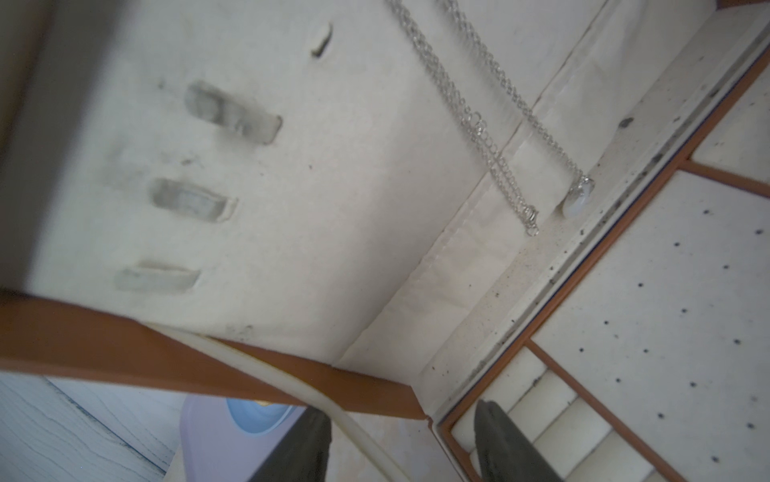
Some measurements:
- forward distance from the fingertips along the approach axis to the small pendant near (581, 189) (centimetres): 5.3
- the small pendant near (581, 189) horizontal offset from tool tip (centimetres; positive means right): 8.2
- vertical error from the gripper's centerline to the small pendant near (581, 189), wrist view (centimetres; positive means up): 5.8
